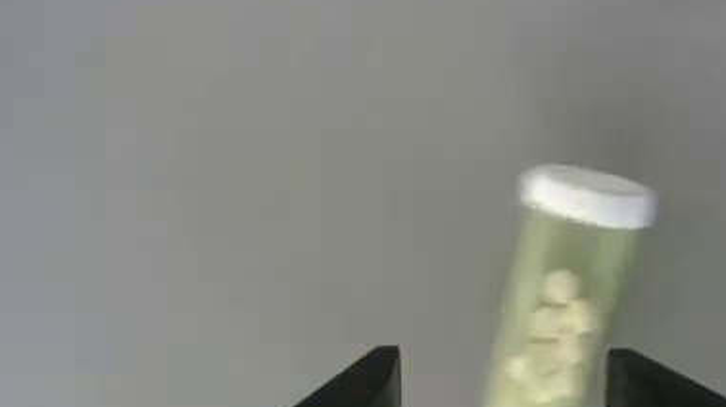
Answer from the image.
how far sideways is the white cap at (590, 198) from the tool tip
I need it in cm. It's 2.1 cm right.
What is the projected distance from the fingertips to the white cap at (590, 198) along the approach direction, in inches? Looks like 1.5 in.
